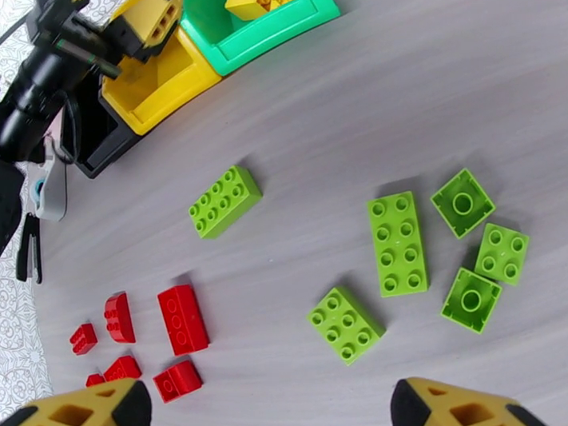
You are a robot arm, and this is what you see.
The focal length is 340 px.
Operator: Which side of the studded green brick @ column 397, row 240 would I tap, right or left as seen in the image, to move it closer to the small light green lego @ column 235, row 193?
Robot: right
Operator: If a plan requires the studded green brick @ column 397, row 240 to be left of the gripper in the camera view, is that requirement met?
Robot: no
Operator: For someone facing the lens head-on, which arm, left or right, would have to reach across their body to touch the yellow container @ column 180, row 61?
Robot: left
